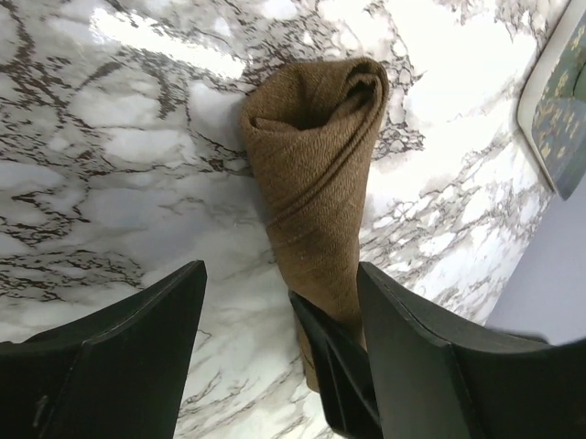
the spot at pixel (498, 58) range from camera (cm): 27.7
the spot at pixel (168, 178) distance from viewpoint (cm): 14.0
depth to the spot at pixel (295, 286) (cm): 19.2
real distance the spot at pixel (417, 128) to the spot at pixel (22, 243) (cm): 22.7
